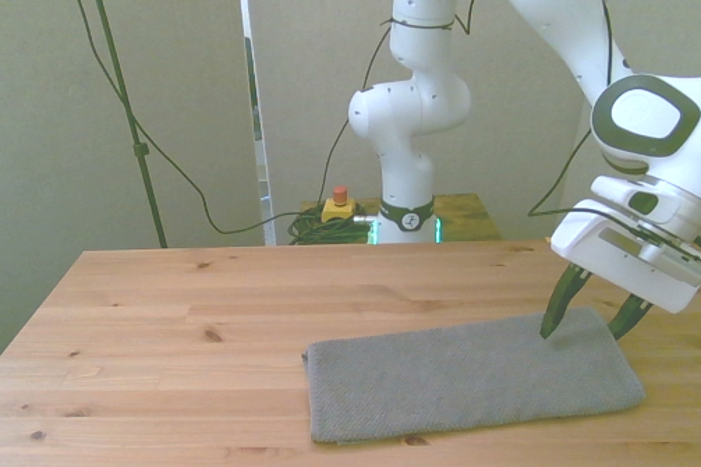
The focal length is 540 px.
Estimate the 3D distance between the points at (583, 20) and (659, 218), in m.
0.293
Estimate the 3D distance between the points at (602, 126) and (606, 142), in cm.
2.1
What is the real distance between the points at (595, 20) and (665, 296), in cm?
36.8
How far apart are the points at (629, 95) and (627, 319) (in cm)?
26.8
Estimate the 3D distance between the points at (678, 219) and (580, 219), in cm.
10.0
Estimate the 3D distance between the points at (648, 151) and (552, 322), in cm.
22.1
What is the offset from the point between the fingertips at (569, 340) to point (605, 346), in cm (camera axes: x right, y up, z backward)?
4.4, -0.7, 0.4
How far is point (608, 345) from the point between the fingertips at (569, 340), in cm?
4.8
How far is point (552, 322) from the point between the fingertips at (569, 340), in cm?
4.9
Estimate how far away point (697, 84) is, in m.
0.592
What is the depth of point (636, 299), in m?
0.678
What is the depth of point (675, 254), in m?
0.642
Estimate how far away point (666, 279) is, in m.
0.654
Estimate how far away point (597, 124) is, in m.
0.637
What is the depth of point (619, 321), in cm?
68.8
